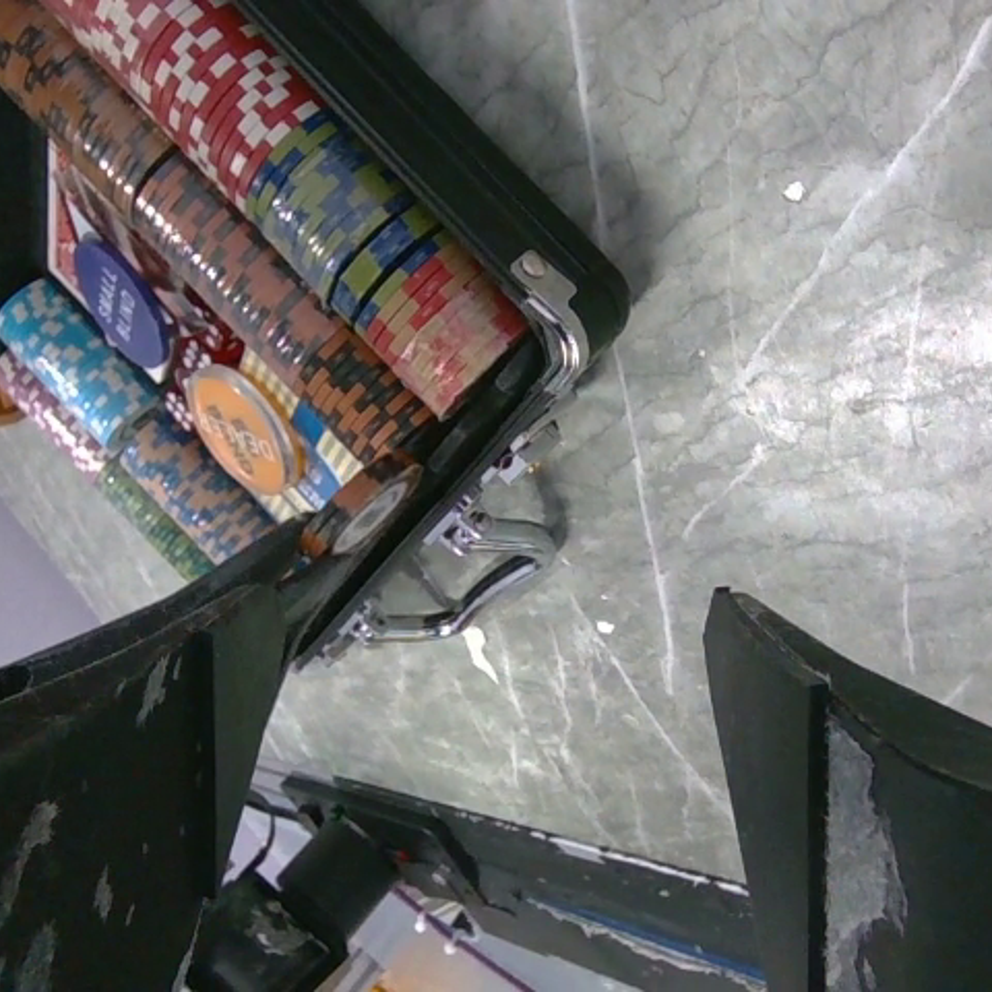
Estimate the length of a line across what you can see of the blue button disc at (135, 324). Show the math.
Physical size ≈ 5.0 cm
Edge pixels: (82, 241), (166, 371)
Apparent size = √((166 - 82)² + (371 - 241)²) = 155 px
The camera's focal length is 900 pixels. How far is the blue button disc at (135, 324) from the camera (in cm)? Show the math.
Depth = focal length × physical size / apparent size = 900 × 5.0 / 155 = 29.0 cm
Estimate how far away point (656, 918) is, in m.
0.427
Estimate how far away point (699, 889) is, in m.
0.385
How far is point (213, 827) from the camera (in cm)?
11.7
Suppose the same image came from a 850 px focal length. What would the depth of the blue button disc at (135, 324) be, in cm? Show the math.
Depth = focal length × physical size / apparent size = 850 × 5.0 / 155 = 27.4 cm
